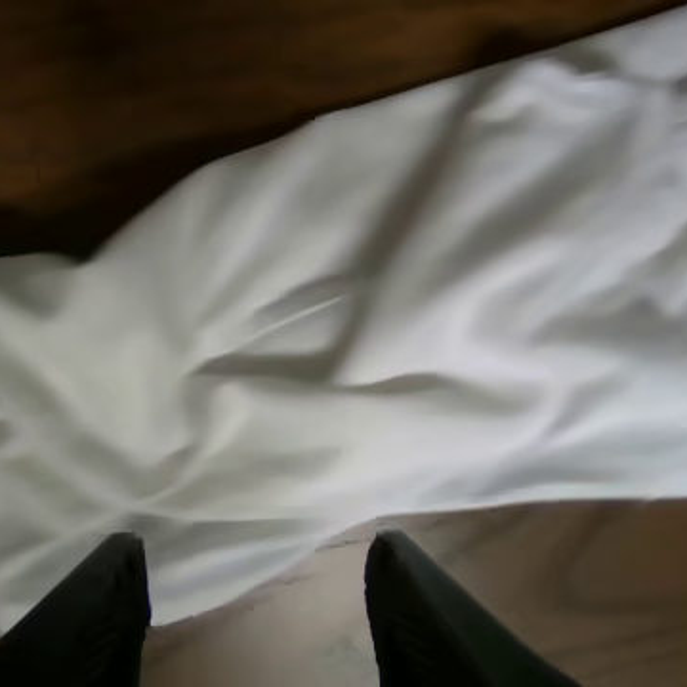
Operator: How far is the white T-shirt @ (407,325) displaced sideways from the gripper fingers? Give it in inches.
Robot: right 2.0
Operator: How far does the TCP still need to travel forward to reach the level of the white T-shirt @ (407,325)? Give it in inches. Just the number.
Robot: 4.7
